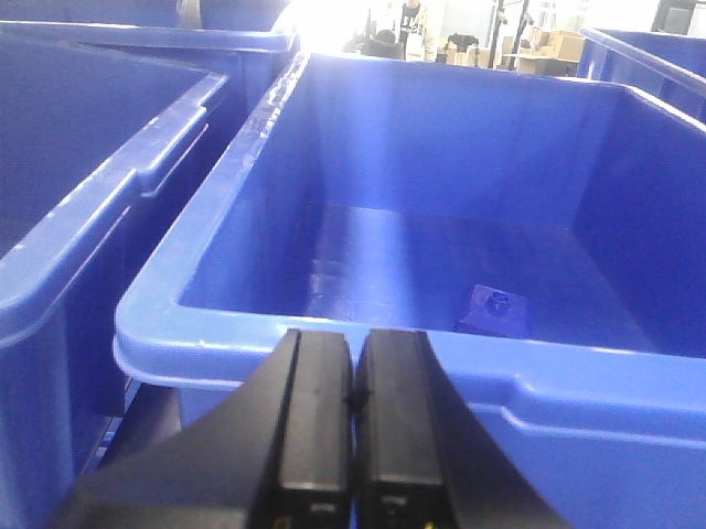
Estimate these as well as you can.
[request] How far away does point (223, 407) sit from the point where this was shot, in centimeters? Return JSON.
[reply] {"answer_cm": 8.5}
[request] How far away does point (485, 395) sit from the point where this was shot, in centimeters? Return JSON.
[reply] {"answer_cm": 15.2}
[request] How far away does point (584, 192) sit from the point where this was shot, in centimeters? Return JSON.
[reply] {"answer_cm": 60.2}
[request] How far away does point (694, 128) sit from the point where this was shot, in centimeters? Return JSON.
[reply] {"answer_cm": 43.3}
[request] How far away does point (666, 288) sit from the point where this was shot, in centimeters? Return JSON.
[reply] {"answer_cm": 43.9}
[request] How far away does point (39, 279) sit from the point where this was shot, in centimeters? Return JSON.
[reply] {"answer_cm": 17.8}
